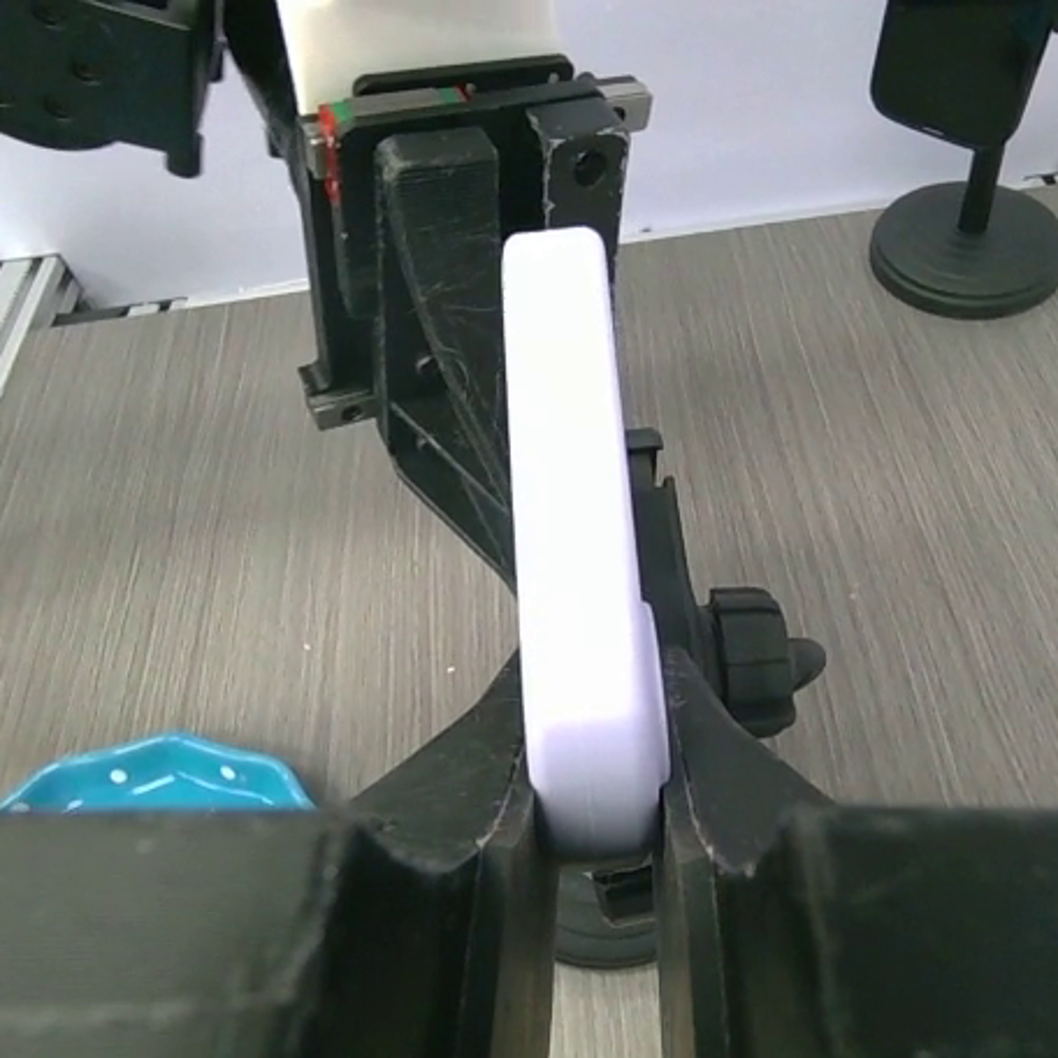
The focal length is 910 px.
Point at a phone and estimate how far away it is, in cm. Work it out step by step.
Position in the image: (959, 59)
Endpoints: (873, 75), (1033, 75)
Size in the image = 1033 - 873 = 160 px
True size ≈ 7.3 cm
Depth = focal length · true size / size in the image = 910 · 7.3 / 160 = 41.5 cm
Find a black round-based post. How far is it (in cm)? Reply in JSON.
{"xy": [975, 254], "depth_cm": 51.8}
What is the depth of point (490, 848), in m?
0.07
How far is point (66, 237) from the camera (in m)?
0.62
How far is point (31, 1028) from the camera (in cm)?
2.9
